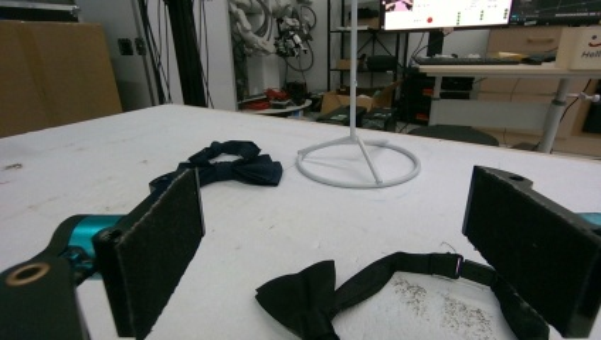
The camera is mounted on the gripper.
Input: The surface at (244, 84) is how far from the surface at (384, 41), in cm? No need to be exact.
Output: about 142 cm
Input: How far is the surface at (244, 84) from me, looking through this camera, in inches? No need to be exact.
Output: about 122 in
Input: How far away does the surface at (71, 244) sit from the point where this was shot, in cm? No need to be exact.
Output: about 6 cm
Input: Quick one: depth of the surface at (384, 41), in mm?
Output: about 2901 mm
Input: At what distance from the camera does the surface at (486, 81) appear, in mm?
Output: about 2125 mm
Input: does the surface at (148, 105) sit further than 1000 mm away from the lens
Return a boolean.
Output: true
